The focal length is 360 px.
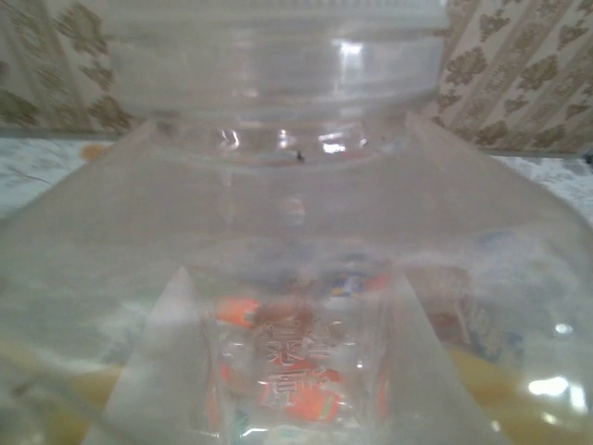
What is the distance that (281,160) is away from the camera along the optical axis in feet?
0.778

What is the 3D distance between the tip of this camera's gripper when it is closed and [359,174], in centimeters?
16.0

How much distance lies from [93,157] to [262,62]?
0.444 metres

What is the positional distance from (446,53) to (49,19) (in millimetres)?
555

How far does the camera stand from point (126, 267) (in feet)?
0.575

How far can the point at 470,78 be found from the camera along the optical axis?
604 millimetres

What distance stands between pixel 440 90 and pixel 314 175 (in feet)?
1.618

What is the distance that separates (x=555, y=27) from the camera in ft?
1.782

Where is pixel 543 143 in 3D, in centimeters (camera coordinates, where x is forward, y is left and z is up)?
(76.7, -52.3, 17.1)

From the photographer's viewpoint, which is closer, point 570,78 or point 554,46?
point 554,46

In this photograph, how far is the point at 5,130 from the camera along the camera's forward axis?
565mm

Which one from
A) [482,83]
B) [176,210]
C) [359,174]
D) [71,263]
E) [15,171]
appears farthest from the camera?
[482,83]

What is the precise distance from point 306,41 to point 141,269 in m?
0.164

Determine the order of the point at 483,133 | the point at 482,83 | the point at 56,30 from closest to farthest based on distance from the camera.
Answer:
the point at 56,30
the point at 482,83
the point at 483,133

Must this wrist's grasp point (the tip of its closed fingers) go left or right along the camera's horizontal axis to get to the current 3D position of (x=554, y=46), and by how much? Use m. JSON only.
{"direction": "right", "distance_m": 0.406}

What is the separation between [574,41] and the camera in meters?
0.567

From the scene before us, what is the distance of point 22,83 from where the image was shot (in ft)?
1.704

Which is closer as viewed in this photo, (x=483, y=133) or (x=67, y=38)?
(x=67, y=38)

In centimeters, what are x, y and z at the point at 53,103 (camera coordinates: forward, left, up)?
(55.2, 38.1, 18.5)

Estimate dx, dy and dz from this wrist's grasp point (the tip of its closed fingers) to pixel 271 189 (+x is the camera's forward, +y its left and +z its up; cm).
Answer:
(12.4, 1.9, 5.5)

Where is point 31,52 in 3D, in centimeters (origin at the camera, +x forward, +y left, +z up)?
(48.4, 36.4, 23.1)

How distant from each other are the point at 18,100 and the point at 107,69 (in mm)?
153

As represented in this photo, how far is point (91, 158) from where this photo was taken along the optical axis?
0.554m

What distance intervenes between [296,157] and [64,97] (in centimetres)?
49.3

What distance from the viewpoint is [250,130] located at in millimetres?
238

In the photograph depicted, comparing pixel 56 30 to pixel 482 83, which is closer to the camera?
pixel 56 30
